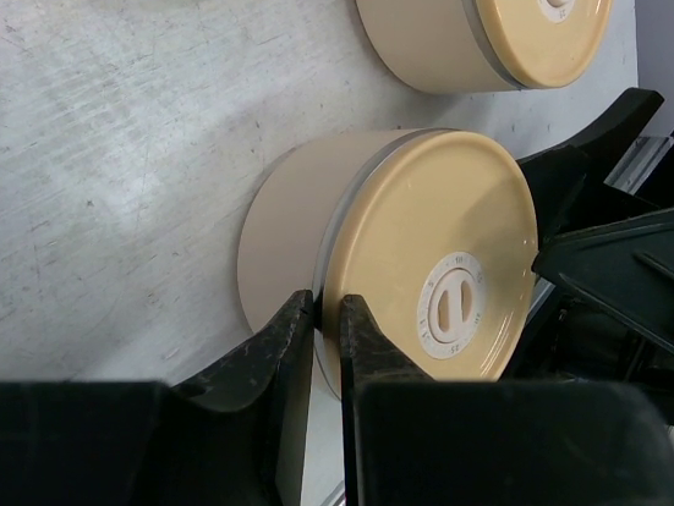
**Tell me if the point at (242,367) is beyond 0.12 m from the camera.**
no

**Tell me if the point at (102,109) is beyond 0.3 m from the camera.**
no

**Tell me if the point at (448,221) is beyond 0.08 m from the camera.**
yes

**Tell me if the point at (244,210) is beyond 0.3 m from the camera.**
no

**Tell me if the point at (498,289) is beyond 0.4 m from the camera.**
no

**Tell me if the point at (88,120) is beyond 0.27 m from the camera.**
no

